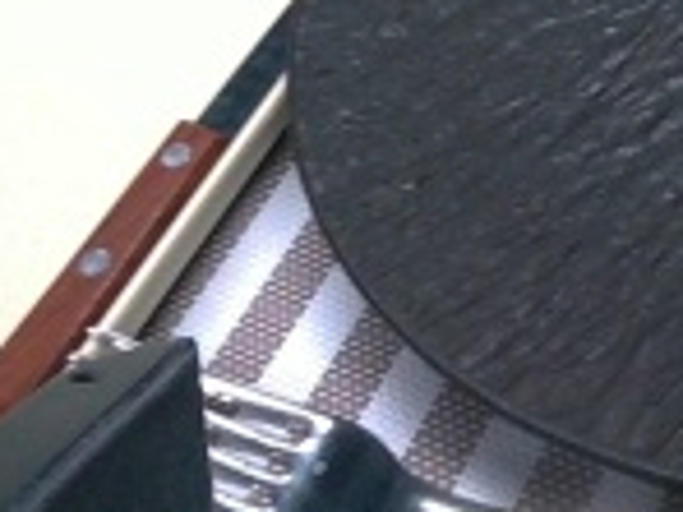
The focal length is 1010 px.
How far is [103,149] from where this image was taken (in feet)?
0.793

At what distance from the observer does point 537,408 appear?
0.152m

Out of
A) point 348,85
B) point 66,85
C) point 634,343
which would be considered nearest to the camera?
point 634,343

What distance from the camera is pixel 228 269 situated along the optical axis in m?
0.213

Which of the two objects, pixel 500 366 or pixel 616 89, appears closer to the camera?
pixel 500 366

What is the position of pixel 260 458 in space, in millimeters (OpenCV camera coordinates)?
(-14, 37, 186)

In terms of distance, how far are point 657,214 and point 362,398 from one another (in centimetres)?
6.4

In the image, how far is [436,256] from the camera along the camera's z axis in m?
0.176

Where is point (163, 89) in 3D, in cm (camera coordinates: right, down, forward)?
(-3.9, -3.8, 24.7)

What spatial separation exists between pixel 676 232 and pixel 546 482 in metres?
0.050

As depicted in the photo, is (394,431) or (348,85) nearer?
(394,431)

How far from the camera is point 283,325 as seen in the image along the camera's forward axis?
0.203m

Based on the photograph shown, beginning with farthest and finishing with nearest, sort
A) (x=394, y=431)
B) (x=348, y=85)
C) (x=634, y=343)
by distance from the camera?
(x=348, y=85) → (x=394, y=431) → (x=634, y=343)

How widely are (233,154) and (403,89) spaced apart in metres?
0.037

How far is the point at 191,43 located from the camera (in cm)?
25.3

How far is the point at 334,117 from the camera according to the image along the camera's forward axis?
199 millimetres

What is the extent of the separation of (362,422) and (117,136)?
9.6 cm

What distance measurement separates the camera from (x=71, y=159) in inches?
9.56

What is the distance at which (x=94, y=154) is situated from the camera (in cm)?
24.1

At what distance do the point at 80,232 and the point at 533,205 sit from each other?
0.101m

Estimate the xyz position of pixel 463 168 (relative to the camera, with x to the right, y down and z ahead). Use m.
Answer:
(0.023, -0.016, 0.188)

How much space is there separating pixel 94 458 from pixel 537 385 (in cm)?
9.0
